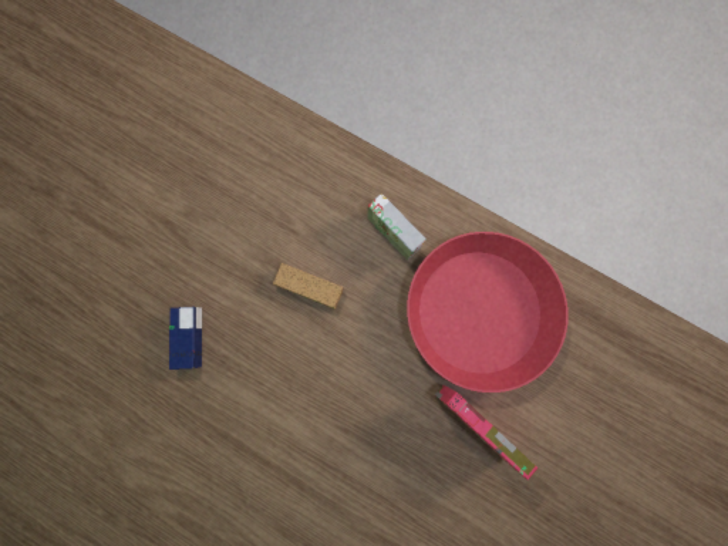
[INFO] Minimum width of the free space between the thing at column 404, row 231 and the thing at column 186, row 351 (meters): 0.188
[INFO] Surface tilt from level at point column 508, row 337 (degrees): 0
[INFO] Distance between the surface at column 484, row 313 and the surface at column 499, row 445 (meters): 0.124
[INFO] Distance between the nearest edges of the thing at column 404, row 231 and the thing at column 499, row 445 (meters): 0.126
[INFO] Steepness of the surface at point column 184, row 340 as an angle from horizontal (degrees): 0
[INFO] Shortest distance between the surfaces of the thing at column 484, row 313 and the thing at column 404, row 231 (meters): 0.011
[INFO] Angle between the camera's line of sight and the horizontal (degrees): 81
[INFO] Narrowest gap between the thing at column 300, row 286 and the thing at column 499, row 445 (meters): 0.126
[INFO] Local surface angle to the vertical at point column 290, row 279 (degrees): 89
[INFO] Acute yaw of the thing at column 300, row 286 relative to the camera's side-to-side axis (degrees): 22
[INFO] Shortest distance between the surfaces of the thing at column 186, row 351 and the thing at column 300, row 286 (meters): 0.075
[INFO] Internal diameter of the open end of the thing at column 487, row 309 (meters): 0.144
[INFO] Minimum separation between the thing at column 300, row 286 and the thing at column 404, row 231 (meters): 0.067
